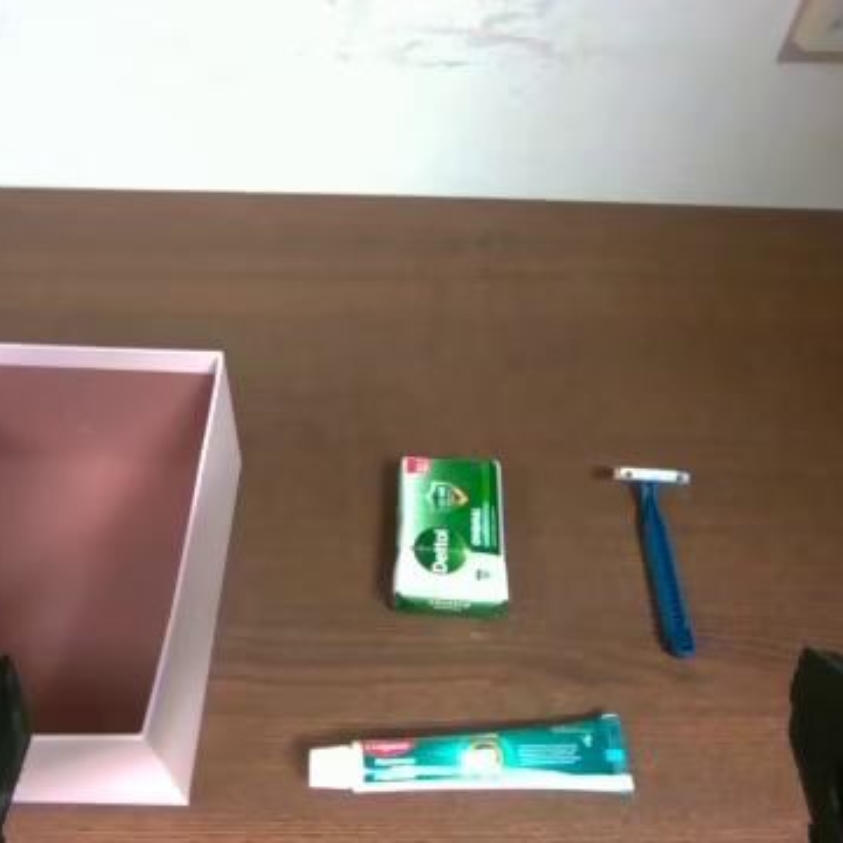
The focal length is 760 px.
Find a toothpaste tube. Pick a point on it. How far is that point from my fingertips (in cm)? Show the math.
Where the fingertips would meet: at (387, 698), depth ≈ 9.5 cm
Toothpaste tube: at (570, 757), depth ≈ 34.3 cm
Forward = object depth − fingertip depth = 34.3 − 9.5 = 24.8 cm
Right of the fingertips ≈ 8.2 cm
Down from the fingertips ≈ 11.8 cm
Distance = √(forward² + right² + down²) = √(24.8² + 8.2² + 11.8²) = 28.7 cm
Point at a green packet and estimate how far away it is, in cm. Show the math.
Location: (450, 518)
Edges: (398, 534), (501, 539)
Size in pixels = √((501 − 398)² + (539 − 534)²) = 103 px
Physical size ≈ 5.4 cm
Depth = focal length × physical size ÷ size in pixels = 760 × 5.4 ÷ 103 = 39.8 cm
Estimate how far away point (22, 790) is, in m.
0.31
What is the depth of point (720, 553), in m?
0.43
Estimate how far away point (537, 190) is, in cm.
64.9
